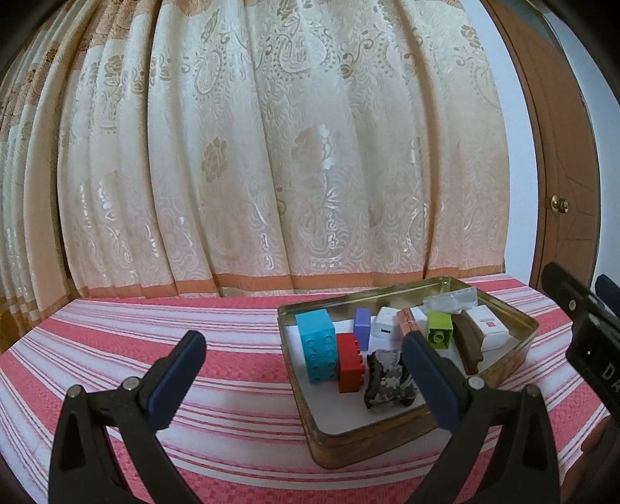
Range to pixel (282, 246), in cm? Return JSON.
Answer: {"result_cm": 42.6}
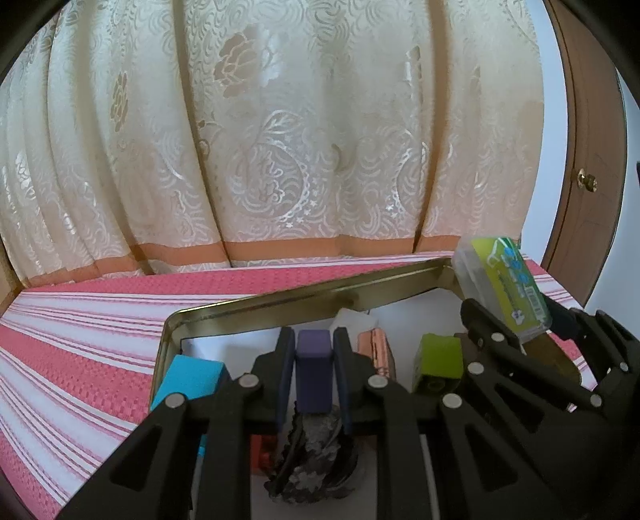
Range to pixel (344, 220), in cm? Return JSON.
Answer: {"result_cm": 31.9}
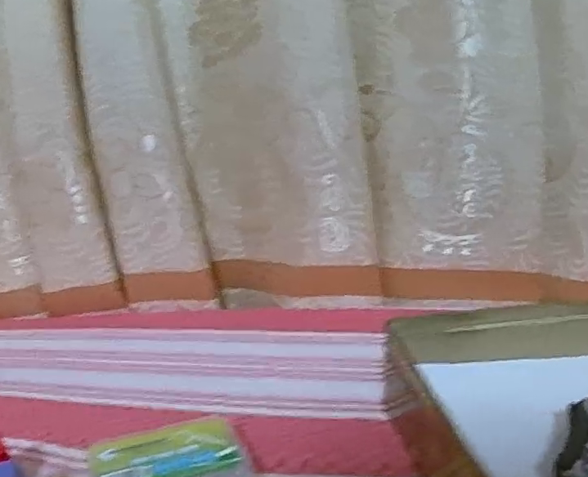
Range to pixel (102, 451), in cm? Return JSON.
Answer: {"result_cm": 22.0}
